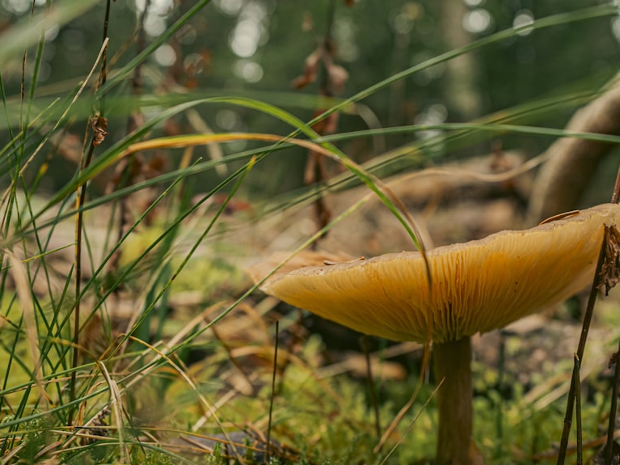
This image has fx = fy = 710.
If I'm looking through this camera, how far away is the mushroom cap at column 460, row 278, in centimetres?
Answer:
About 17.3 cm.
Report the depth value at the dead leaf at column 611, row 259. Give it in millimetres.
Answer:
158 mm.
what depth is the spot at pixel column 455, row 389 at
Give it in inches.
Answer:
Looks like 8.1 in.
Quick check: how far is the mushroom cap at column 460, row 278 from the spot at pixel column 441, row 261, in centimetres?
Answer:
Around 1.1 cm, point to point.
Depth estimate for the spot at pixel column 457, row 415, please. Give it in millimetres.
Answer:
Approximately 205 mm.
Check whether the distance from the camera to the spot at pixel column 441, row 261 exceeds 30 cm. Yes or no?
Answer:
No.
